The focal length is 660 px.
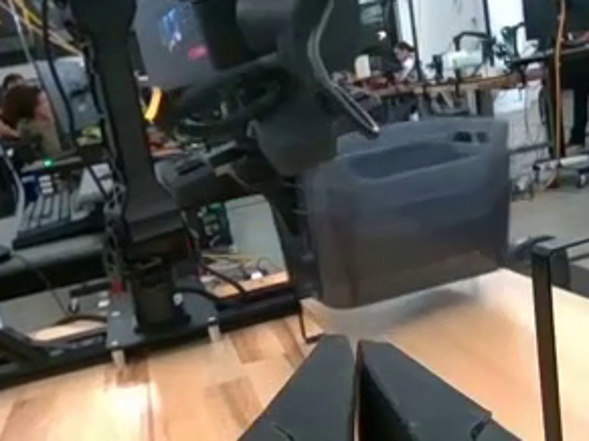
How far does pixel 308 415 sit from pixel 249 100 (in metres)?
0.425

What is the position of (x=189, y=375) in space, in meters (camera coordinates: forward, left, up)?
(0.646, 0.104, -0.153)

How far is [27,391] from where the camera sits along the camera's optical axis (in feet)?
2.206

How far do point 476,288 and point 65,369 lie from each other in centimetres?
44.3

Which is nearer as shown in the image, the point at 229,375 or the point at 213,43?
the point at 213,43

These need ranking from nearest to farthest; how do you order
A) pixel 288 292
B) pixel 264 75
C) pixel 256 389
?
pixel 264 75 < pixel 256 389 < pixel 288 292

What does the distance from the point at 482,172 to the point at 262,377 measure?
10.83 inches

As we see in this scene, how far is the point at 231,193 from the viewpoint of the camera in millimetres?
524

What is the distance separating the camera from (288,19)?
1.387 ft

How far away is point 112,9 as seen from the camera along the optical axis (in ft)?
2.151

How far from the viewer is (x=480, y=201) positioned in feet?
1.912

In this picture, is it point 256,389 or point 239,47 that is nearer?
point 239,47

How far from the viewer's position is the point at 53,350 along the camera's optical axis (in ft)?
2.356

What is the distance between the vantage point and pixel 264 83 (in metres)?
0.471

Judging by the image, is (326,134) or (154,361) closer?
(326,134)

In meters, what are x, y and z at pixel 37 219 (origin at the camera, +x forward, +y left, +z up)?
(1.124, 0.438, 0.001)

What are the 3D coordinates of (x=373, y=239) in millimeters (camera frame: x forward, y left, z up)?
(551, -66, -16)

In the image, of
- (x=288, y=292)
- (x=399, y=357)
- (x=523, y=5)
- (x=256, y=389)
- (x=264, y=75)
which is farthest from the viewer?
(x=523, y=5)

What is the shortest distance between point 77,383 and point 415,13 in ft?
14.458

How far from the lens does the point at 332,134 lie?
18.71 inches

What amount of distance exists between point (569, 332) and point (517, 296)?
0.357ft

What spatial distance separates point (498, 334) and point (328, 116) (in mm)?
231

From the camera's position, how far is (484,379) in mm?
466
